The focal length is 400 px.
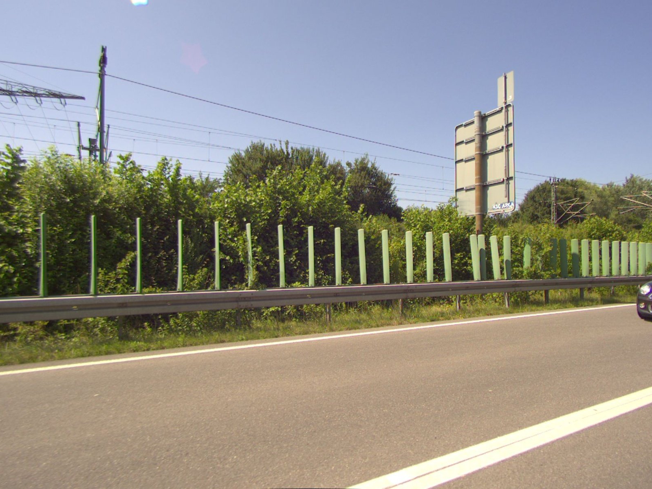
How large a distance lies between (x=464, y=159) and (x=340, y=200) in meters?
5.22

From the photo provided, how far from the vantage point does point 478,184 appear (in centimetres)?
1334

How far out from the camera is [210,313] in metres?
7.29

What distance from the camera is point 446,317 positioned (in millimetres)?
8847

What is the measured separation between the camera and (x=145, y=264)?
888 centimetres

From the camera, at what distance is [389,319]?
8475 millimetres

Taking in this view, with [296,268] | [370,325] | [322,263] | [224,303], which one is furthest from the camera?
[322,263]

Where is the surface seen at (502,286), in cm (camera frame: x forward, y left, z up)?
(1104, -477, -110)

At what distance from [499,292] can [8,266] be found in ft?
39.9

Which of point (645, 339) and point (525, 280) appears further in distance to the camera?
point (525, 280)

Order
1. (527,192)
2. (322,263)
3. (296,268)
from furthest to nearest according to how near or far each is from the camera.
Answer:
(527,192), (322,263), (296,268)

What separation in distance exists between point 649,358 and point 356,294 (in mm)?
4797

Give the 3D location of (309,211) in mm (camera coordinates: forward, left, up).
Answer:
(11463, 464, 907)

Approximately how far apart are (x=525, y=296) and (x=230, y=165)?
126 feet

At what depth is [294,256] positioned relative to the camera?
11142 millimetres

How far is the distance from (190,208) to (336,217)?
158 inches

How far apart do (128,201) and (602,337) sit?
997cm

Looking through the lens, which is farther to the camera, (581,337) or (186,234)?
(186,234)

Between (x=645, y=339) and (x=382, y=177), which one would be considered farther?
(x=382, y=177)

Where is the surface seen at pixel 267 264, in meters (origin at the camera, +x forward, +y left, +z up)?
(10.41, 1.52, -0.49)

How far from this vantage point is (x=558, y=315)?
372 inches

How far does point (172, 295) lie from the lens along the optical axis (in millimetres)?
6458

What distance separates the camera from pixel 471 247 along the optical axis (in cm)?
1108
